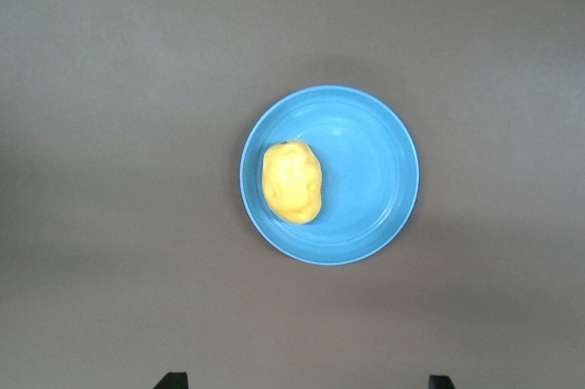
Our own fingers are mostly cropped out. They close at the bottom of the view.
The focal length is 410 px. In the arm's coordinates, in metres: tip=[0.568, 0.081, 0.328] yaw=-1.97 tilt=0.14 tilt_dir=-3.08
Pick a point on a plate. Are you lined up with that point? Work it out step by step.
Plate: pixel (361, 143)
Going straight down, the gripper lands at: (310, 220)
Error right in the picture ≈ 0.061 m
Error up in the picture ≈ 0.087 m
Picture right, in the arm's axes = (cos(yaw), sin(yaw)) = (cos(-1.97), sin(-1.97)) = (-0.389, -0.921)
Picture up, in the arm's axes = (-sin(yaw), cos(yaw)) = (0.921, -0.389)
Move = error right × picture right + error up × picture up = 0.061 × (-0.389, -0.921) + 0.087 × (0.921, -0.389) = (0.056, -0.090) m
New position = tip + move = (0.568, 0.081) + (0.056, -0.090) = (0.624, -0.009) m
Distance to move = √(0.056² + (-0.090)²) = 0.106 m
Lined up (within 0.02 m)? 0.106 ≥ 0.02, so no
